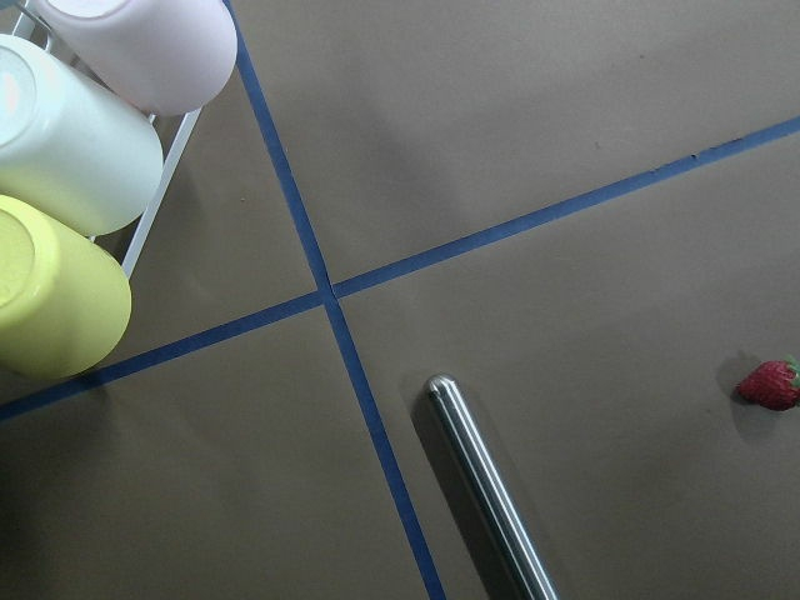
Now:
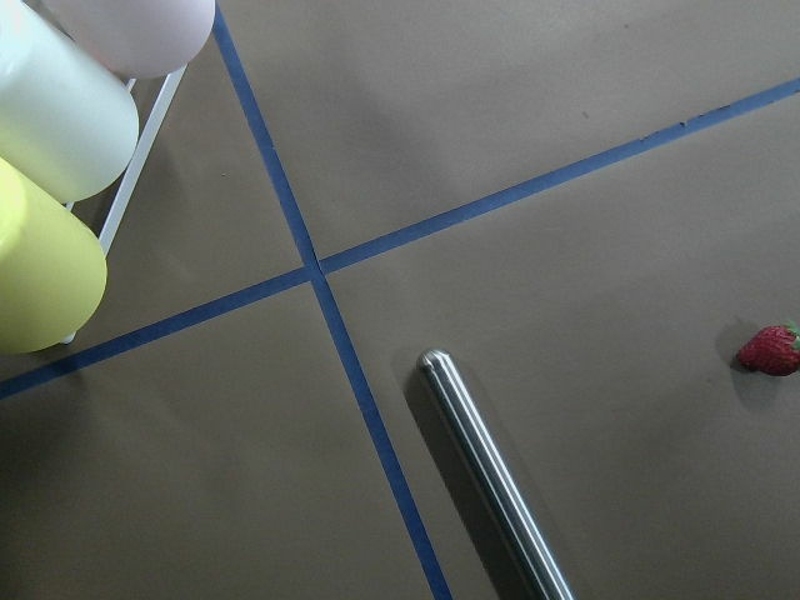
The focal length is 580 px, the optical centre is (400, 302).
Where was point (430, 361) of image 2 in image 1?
[436, 388]
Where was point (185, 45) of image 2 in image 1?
[207, 86]
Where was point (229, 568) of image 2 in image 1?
[241, 575]
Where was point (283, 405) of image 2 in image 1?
[294, 423]
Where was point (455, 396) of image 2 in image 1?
[459, 421]
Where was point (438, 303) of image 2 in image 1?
[445, 329]
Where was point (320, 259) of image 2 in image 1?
[333, 283]
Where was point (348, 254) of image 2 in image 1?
[360, 279]
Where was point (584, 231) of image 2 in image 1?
[591, 262]
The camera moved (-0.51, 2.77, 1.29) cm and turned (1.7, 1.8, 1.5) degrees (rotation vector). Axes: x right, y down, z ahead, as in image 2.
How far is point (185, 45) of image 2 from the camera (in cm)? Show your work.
Match in image 1: (207, 86)
Lens distortion: small
Without the rotation = (207, 86) rotated by (-1.7, -1.8, -1.5) degrees = (183, 108)
Shift in y = 108 - 45 = 63 px
Pixels from centre = 108 - 302 = -194 px
Depth = (focal length * move down - pixels from centre * move ahead) / shift = (580 * 2.77 - (-194) * 1.29) / 63 = (1606.6 - (-250.26)) / 63 = 1856.86 / 63 = 29.5 cm
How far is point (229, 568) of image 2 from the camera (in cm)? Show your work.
Match in image 1: (241, 575)
Lens distortion: small
Without the rotation = (241, 575) rotated by (-1.7, -1.8, -1.5) degrees = (226, 603)
Shift in y = 603 - 568 = 35 px
Pixels from centre = 603 - 302 = 301 px
Depth = (focal length * move down - pixels from centre * move ahead) / shift = (580 * 2.77 - 301 * 1.29) / 35 = (1606.6 - 388.29) / 35 = 1218.31 / 35 = 34.8 cm
